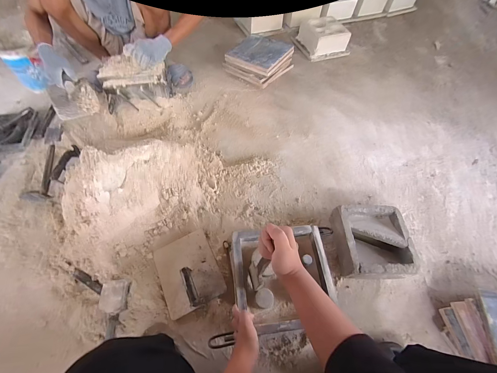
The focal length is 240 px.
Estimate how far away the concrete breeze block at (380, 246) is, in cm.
73.0
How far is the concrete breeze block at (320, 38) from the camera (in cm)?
126.7
